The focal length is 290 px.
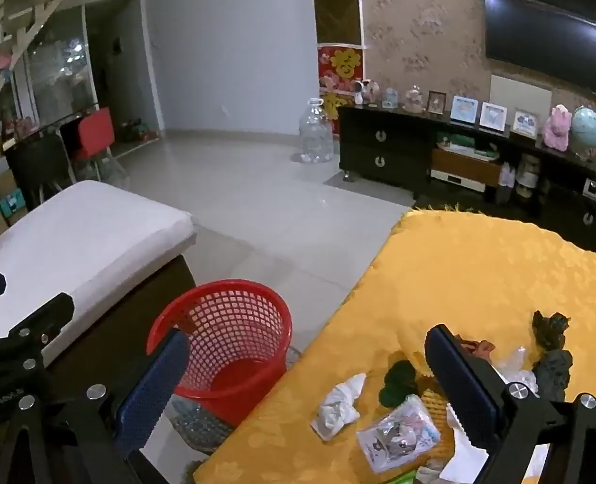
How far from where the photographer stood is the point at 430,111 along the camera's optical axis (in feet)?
3.990

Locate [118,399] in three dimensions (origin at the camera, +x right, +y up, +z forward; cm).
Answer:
(-5.1, -4.3, 6.2)

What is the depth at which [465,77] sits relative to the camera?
4.145ft

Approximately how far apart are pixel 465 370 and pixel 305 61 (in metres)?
2.212

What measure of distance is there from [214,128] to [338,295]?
2.526 metres

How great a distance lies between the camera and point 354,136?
1.448 m

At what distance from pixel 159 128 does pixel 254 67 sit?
6.339ft

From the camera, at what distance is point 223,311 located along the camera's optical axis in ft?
1.547

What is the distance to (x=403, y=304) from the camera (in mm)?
396

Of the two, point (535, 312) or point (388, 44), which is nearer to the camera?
point (535, 312)

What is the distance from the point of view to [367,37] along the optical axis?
1.469m

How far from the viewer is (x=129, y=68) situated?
10.165 feet

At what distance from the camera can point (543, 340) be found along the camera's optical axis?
286 mm

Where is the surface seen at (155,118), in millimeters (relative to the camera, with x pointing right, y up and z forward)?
(-1902, 1648, 3307)

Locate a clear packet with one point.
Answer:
[396, 434]

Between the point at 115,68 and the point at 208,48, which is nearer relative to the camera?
the point at 208,48

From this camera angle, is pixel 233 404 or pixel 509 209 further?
pixel 509 209

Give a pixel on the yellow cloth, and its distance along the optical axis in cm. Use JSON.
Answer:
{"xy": [499, 261], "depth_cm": 44.6}

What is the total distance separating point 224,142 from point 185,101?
0.922 meters
